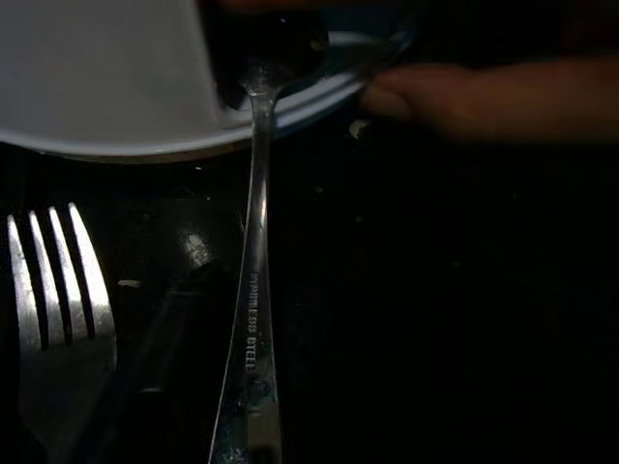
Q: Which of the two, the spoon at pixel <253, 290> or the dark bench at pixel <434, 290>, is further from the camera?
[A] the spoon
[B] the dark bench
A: B
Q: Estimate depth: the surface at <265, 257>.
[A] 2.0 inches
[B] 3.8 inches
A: B
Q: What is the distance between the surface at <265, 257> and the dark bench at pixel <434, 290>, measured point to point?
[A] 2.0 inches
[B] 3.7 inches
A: A
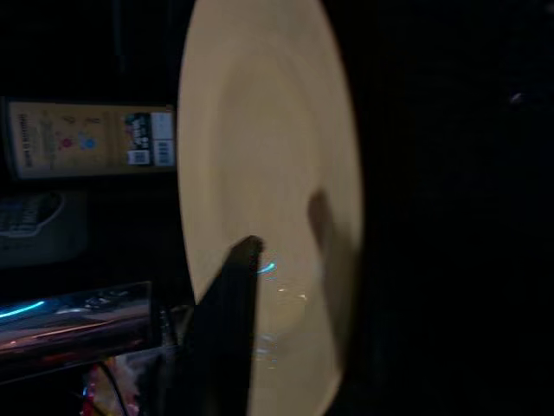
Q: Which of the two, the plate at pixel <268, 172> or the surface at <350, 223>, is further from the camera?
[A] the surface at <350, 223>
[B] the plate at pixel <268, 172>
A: B
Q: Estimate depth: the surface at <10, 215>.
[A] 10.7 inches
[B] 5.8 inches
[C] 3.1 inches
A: A
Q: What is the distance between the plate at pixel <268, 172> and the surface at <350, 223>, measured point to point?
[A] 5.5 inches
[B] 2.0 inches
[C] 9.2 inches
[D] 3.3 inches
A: D
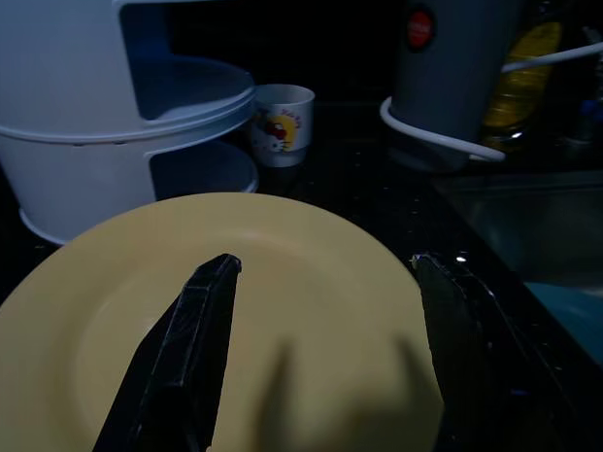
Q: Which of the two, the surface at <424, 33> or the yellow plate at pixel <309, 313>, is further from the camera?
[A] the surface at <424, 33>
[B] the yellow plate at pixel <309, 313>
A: A
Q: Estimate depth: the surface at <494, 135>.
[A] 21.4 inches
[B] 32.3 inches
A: A
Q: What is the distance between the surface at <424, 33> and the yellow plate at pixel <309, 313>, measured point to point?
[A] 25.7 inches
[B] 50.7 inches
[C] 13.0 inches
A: C
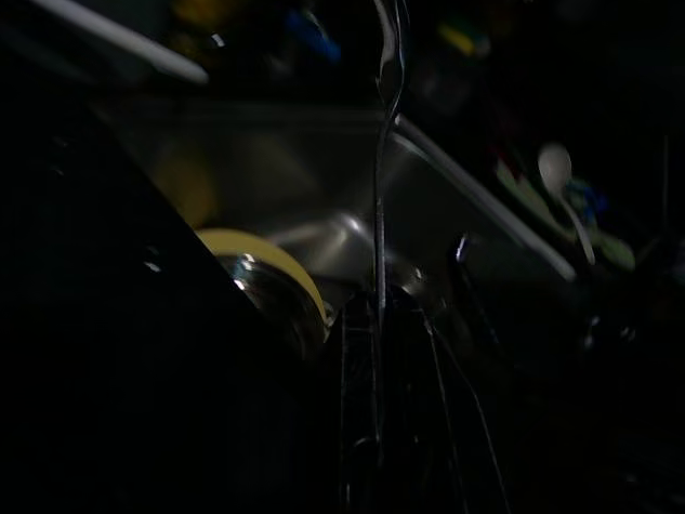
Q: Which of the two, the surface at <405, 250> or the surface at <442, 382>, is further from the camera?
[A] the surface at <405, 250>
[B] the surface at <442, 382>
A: A
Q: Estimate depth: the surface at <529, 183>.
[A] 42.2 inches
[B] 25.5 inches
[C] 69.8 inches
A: B
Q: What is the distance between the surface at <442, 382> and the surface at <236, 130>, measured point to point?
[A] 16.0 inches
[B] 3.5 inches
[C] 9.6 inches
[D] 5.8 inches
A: A
